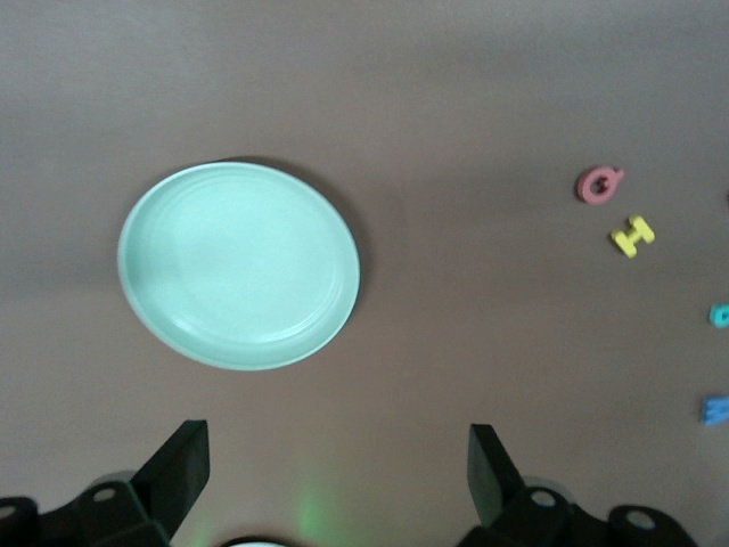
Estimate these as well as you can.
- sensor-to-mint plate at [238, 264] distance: 40 centimetres.
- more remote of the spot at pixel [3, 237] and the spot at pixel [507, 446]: The spot at pixel [507, 446].
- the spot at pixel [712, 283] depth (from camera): 46 centimetres.
